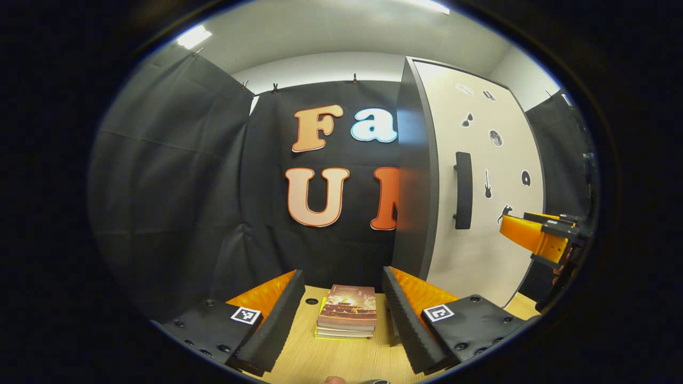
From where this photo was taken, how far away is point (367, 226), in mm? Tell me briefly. Relative to the camera, point (367, 226) sits at a depth of 733 mm.
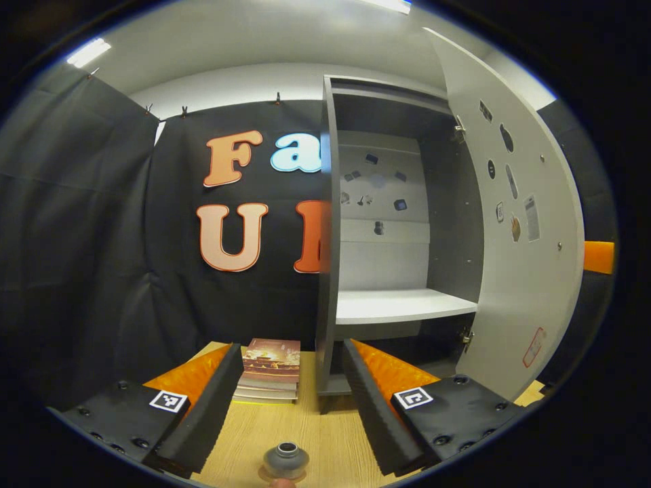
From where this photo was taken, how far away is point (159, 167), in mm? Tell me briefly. Relative to the camera, point (159, 167) sits at a depth of 754 mm.
